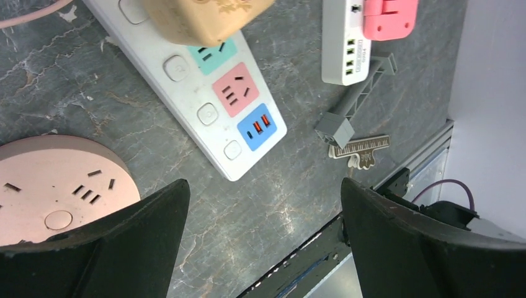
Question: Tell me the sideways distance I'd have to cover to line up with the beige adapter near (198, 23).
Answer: left: 3.1 cm

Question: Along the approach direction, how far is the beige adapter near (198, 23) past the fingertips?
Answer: ~4.7 cm

